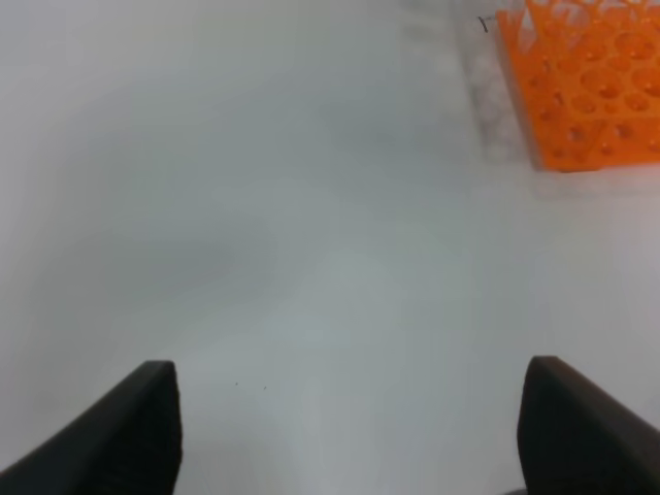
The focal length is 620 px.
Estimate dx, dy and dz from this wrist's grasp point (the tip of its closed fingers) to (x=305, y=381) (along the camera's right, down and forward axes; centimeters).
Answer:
(-2.1, 4.6, 24.4)

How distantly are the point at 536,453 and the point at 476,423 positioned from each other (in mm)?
257

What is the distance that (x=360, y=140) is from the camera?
0.448m

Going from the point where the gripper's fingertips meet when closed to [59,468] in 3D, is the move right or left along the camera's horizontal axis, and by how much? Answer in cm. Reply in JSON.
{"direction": "left", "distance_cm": 4.0}

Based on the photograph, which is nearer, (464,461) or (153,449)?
(153,449)

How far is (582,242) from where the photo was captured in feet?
1.380

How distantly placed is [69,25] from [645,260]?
450 millimetres

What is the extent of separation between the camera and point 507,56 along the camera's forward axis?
487 mm

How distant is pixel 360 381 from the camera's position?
37.0 cm

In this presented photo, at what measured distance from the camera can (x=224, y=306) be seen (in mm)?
385

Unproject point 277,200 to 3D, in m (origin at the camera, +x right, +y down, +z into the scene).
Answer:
(-0.039, -0.034, 0.422)

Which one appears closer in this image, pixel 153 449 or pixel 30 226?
pixel 153 449

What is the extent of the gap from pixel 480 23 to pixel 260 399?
34.5 cm

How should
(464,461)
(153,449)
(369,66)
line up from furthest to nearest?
(369,66)
(464,461)
(153,449)

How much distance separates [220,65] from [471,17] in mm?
207

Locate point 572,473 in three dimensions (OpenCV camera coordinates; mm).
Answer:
(38, 35, 101)

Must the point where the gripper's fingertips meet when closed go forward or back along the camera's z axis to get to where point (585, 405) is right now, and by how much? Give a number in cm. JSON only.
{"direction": "back", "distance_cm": 2.5}

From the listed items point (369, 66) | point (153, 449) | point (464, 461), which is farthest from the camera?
point (369, 66)

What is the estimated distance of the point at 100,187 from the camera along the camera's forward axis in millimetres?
419

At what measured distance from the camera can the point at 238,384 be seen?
0.364 m

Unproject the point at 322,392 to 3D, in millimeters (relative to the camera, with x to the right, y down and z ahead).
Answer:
(-8, 82, 365)

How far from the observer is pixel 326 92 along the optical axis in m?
0.466

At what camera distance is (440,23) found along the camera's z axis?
0.506m

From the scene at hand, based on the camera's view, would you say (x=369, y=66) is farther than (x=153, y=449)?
Yes

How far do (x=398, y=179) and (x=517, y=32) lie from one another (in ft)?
0.480

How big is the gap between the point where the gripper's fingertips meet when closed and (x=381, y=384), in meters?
0.252

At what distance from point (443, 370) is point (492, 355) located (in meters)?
0.032
